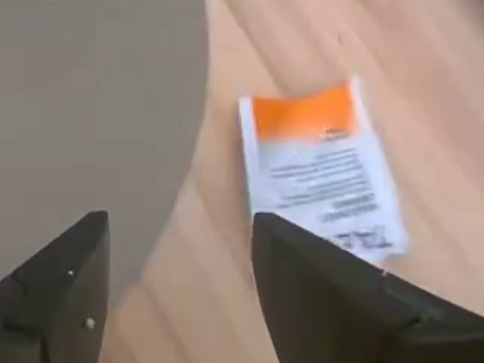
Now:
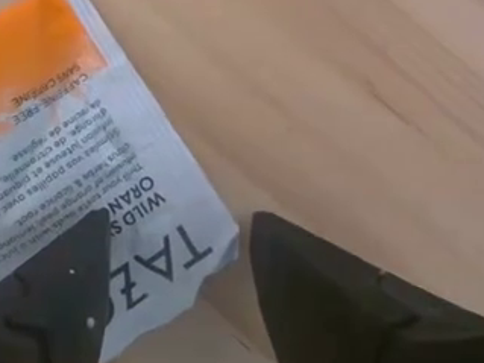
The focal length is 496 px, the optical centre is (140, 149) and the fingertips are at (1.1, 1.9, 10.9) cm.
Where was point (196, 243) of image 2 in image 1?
[386, 237]
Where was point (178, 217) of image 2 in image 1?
[381, 220]
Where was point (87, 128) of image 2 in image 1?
[347, 158]
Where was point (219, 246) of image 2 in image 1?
[396, 243]
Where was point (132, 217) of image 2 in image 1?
[358, 211]
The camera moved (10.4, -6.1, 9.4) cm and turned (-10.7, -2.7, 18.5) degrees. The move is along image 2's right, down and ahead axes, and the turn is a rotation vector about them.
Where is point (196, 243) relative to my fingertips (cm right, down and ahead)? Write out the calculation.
Same point in image 1: (386, 237)
Lens distortion: small
With the camera's turn undone = (386, 237) rotated by (10.7, 2.7, -18.5) degrees = (416, 58)
Disparity in x = 416 − 196 = 220 px
Pixels from centre = 416 − 140 = 276 px
Depth = (focal length × move right − pixels from centre × move ahead) / disparity = (496 × 10.4 − 276 × 9.4) / 220 = (5158.4 − 2594.4) / 220 = 2564 / 220 = 11.7 cm
Right of the camera = (x − centre x) × depth / focal length = (196 − 140) × 11.7 / 496 = 1.3 cm
Down from the camera = (y − centre y) × depth / focal length = (243 − 149) × 11.7 / 496 = 2.2 cm
From the fingertips = (right, down, depth) − fingertips = (1.3, 2.2, 11.7) − (1.1, 1.9, 10.9) = (0.2, 0.3, 0.8) cm
Between the fingers? maybe
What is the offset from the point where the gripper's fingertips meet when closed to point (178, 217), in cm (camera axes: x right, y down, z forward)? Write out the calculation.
Same point in image 1: (381, 220)
Lens distortion: small
With the camera's turn undone = (381, 220) rotated by (10.7, 2.7, -18.5) degrees = (407, 43)
Disparity in x = 407 − 178 = 229 px
Pixels from centre = 407 − 140 = 267 px
Depth = (focal length × move right − pixels from centre × move ahead) / disparity = (496 × 10.4 − 267 × 9.4) / 229 = (5158.4 − 2509.8) / 229 = 2648.6 / 229 = 11.6 cm
Right of the camera = (x − centre x) × depth / focal length = (178 − 140) × 11.6 / 496 = 0.9 cm
Down from the camera = (y − centre y) × depth / focal length = (217 − 149) × 11.6 / 496 = 1.6 cm
From the fingertips = (right, down, depth) − fingertips = (0.9, 1.6, 11.6) − (1.1, 1.9, 10.9) = (-0.2, -0.3, 0.7) cm
Between the fingers? maybe
